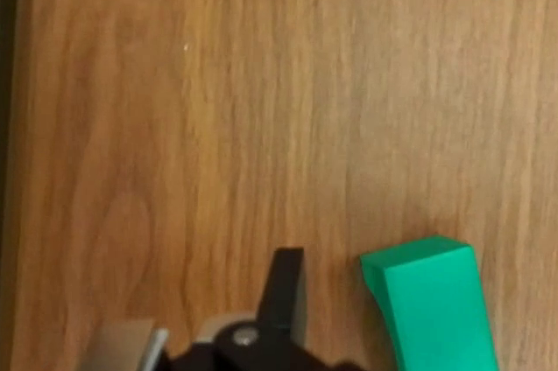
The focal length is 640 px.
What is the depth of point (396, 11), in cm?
22.6
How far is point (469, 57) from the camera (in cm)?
23.3
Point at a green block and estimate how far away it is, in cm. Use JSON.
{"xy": [441, 326], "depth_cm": 20.5}
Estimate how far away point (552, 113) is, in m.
0.24
